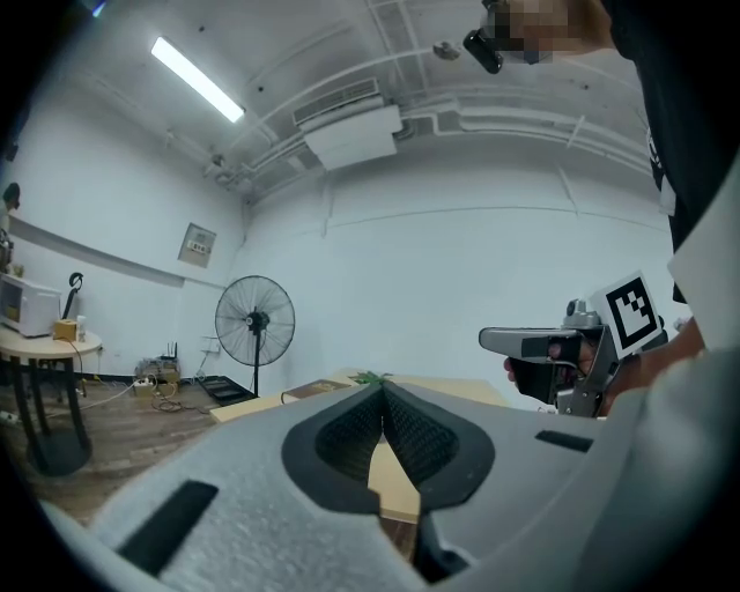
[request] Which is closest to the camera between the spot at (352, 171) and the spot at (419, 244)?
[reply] the spot at (419, 244)
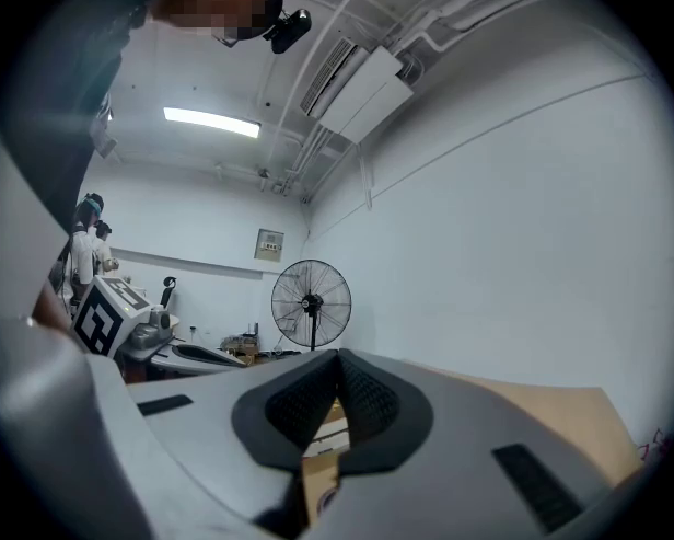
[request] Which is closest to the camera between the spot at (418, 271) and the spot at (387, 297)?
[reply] the spot at (418, 271)
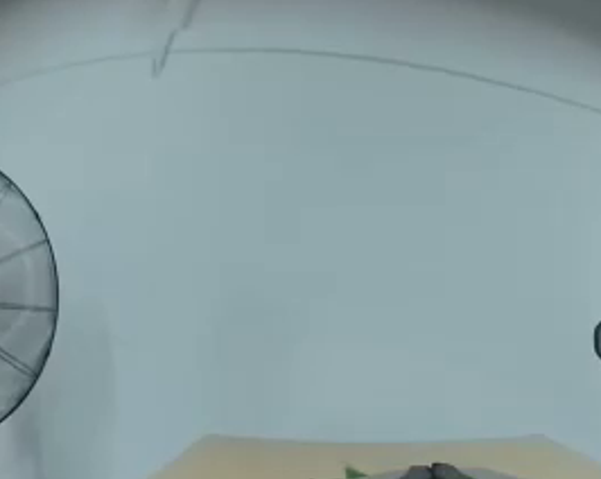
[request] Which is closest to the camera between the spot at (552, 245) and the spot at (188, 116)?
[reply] the spot at (552, 245)
